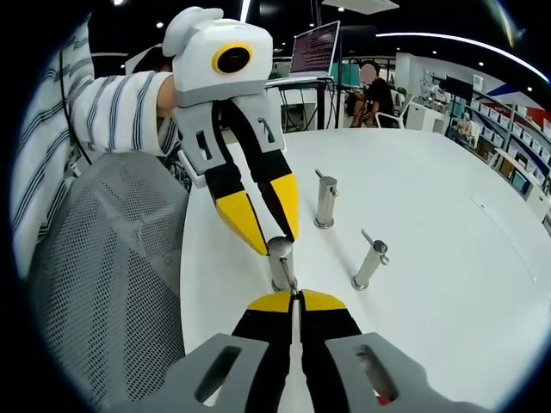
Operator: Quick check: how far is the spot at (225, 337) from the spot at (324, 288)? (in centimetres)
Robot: around 13.0 cm
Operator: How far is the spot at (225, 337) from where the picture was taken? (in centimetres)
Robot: around 5.3 cm
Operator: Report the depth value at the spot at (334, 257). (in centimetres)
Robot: around 19.2 cm
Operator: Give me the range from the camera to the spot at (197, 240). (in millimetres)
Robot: around 216 mm
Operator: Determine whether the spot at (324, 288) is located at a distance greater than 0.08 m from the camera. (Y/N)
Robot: Y
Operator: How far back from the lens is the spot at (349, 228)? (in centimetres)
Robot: around 22.3 cm
